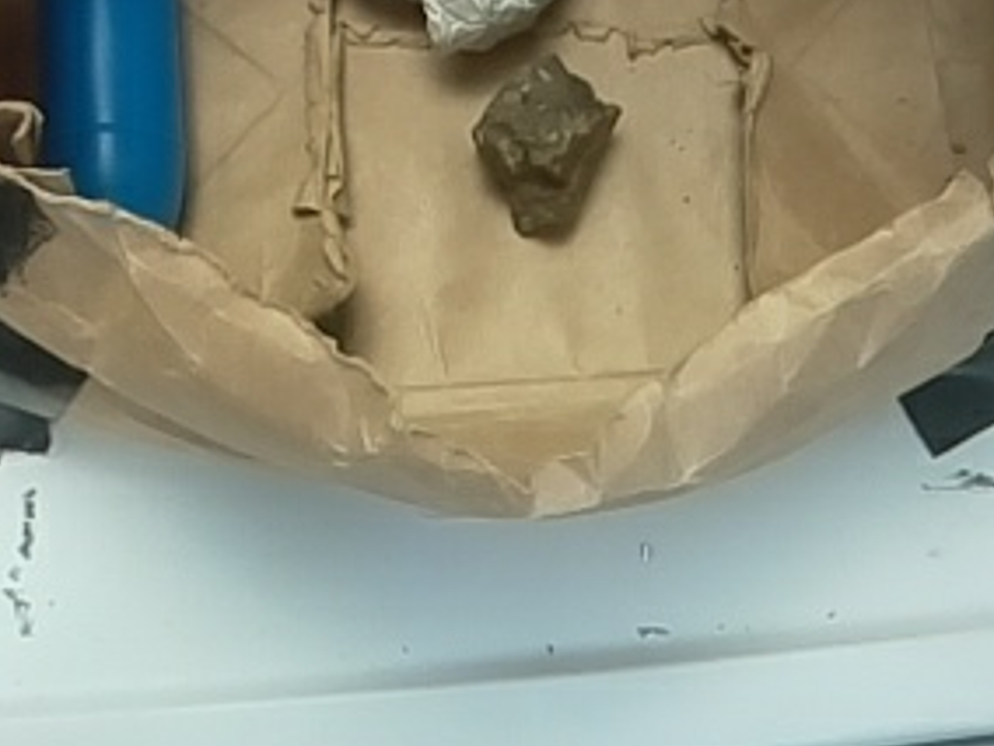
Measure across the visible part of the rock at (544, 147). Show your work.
Physical size ≈ 3.2 cm
Endpoints: (506, 194), (592, 88)
Size in the image = √((592 − 506)² + (194 − 88)²) = 136 px
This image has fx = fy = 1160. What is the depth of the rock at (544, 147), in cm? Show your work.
Depth = focal length × physical size ÷ size in the image = 1160 × 3.2 ÷ 136 = 27.3 cm
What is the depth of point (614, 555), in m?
0.286
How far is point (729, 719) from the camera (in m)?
0.282
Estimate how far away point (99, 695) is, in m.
0.286
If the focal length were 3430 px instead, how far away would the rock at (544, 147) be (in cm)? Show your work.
Depth = focal length × physical size ÷ size in the image = 3430 × 3.2 ÷ 136 = 80.7 cm
